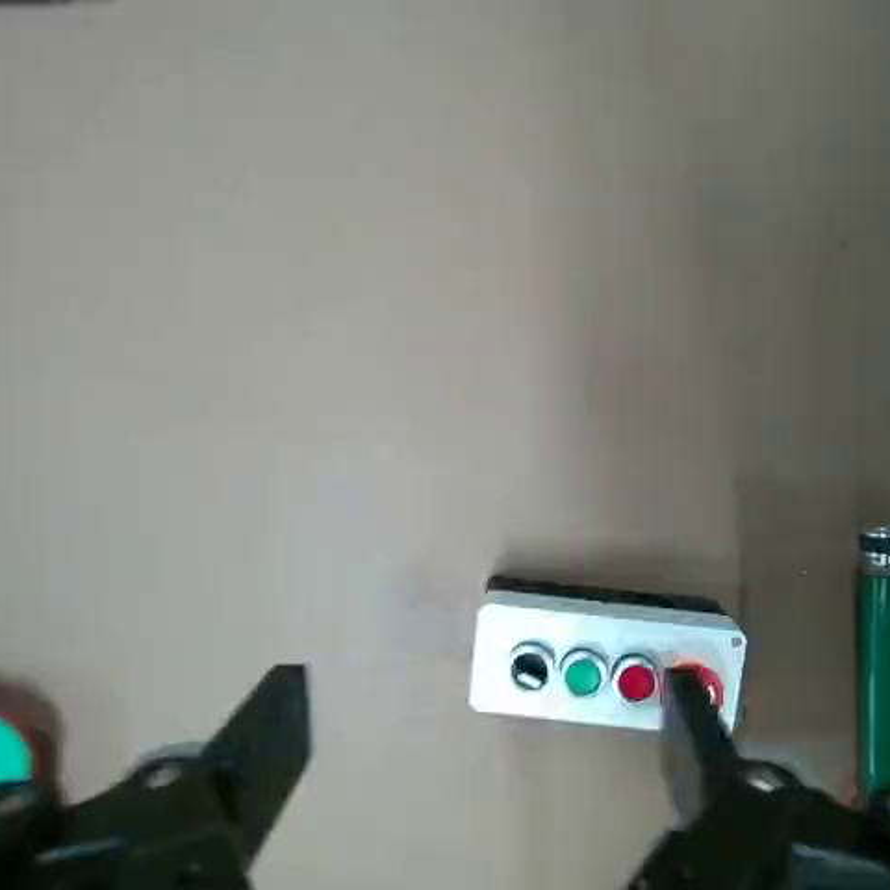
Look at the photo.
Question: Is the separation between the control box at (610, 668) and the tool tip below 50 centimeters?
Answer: yes

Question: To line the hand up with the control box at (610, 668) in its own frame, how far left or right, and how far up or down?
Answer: 5.6 centimeters right, then 12.1 centimeters down

